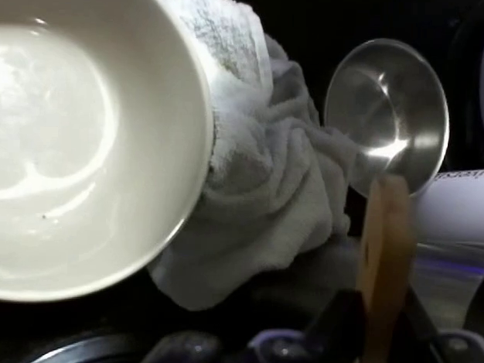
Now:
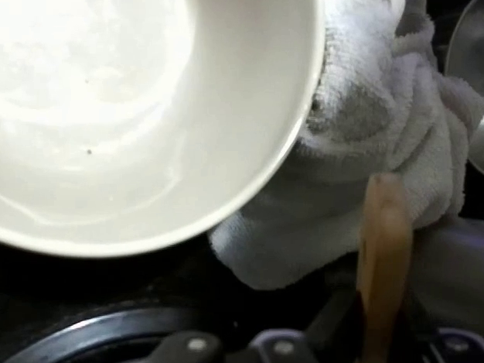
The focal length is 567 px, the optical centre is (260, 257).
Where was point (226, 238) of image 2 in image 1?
[162, 271]
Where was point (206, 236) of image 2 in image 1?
[146, 271]
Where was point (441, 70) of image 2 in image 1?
[320, 122]
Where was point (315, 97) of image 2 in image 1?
[210, 163]
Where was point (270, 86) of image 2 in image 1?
[177, 156]
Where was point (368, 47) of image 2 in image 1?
[243, 124]
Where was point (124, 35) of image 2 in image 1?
[62, 124]
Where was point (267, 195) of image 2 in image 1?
[190, 235]
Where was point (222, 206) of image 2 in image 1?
[151, 249]
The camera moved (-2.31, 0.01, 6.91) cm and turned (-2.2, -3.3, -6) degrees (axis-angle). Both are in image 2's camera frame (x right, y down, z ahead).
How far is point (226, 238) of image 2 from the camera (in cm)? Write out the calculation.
Match in image 1: (162, 271)
Lens distortion: small
Without the rotation = (162, 271) rotated by (2.2, 3.3, 6) degrees = (195, 241)
Shift in x = 195 - 226 = -31 px
Pixels from centre = 195 - 260 = -65 px
Depth = (focal length × move right - pixels from centre × move ahead) / shift = (567 × (-2.31) - (-65) × 6.91) / (-31) = (-1309.77 - (-449.15)) / (-31) = -860.62 / (-31) = 27.8 cm
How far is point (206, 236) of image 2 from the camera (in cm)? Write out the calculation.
Match in image 1: (146, 271)
Lens distortion: small
Without the rotation = (146, 271) rotated by (2.2, 3.3, 6) degrees = (180, 239)
Shift in x = 180 - 206 = -26 px
Pixels from centre = 180 - 260 = -80 px
Depth = (focal length × move right - pixels from centre × move ahead) / shift = (567 × (-2.31) - (-80) × 6.91) / (-26) = (-1309.77 - (-552.8)) / (-26) = -756.97 / (-26) = 29.1 cm
